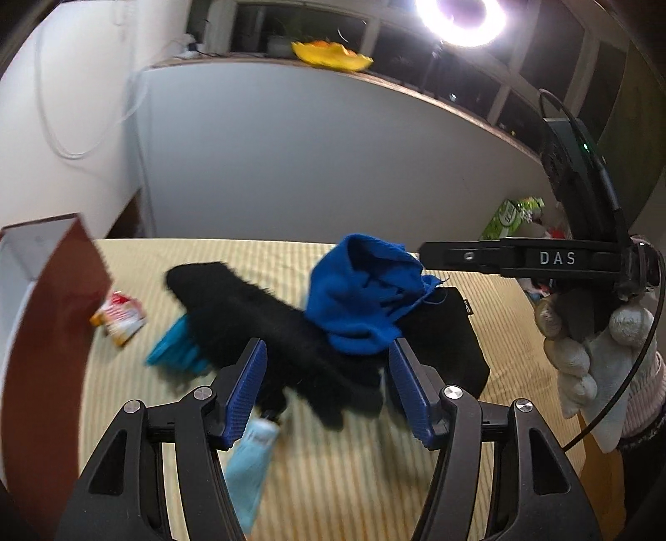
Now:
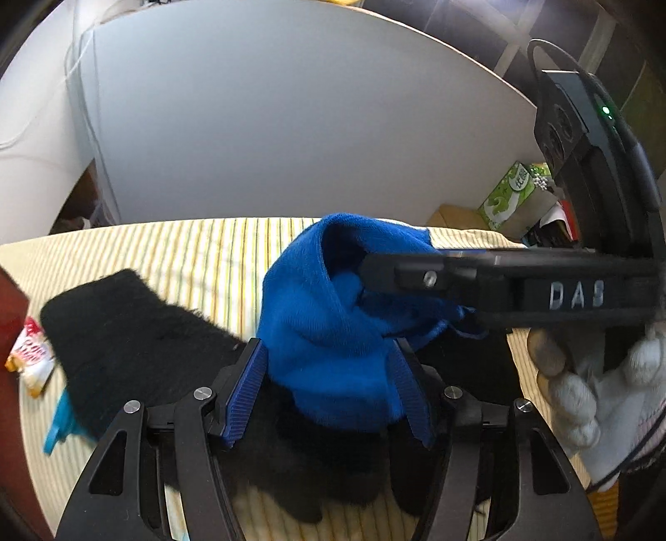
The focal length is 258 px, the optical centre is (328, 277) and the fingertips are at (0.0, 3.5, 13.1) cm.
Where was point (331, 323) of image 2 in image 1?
[352, 292]
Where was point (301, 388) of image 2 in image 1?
[332, 330]
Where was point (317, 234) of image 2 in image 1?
[346, 243]
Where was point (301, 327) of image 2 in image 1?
[334, 294]
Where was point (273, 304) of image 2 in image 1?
[317, 283]
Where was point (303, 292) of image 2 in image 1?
[336, 275]
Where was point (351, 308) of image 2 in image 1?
[362, 285]
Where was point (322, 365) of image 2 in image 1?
[344, 318]
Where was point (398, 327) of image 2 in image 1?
[391, 298]
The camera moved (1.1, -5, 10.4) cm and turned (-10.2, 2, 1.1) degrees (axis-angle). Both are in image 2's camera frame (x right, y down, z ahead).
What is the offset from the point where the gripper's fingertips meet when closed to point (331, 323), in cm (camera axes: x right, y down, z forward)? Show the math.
Same point in image 1: (352, 292)
Lens distortion: small
Without the rotation = (352, 292) rotated by (10.2, -2, -1.1) degrees = (343, 246)
Disparity in y = 246 - 323 = -77 px
Pixels from centre = 246 - 277 = -31 px
Depth = (focal length × move down - pixels from centre × move ahead) / disparity = (258 × (-5) - (-31) × 10.4) / (-77) = (-1290 - (-322.4)) / (-77) = -967.6 / (-77) = 12.6 cm
Right of the camera = (x - centre x) × depth / focal length = (331 - 328) × 12.6 / 258 = 0.1 cm
Down from the camera = (y - centre y) × depth / focal length = (323 - 277) × 12.6 / 258 = 2.2 cm
Offset = (right, down, depth) - fingertips = (0.1, 2.2, 12.6) - (0.0, 3.5, 13.1) = (0.1, -1.3, -0.5) cm
Between the fingers? maybe
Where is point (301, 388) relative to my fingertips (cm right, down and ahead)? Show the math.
Same point in image 1: (332, 330)
Lens distortion: small
Without the rotation = (332, 330) rotated by (10.2, -2, -1.1) degrees = (324, 283)
Disparity in y = 283 - 388 = -105 px
Pixels from centre = 283 - 277 = 6 px
Depth = (focal length × move down - pixels from centre × move ahead) / disparity = (258 × (-5) - 6 × 10.4) / (-105) = (-1290 - 62.4) / (-105) = -1352.4 / (-105) = 12.9 cm
Right of the camera ≈ -1.5 cm
Down from the camera ≈ 6.0 cm
Offset = (right, down, depth) - fingertips = (-1.5, 6.0, 12.9) - (0.0, 3.5, 13.1) = (-1.5, 2.5, -0.2) cm
Between the fingers? no
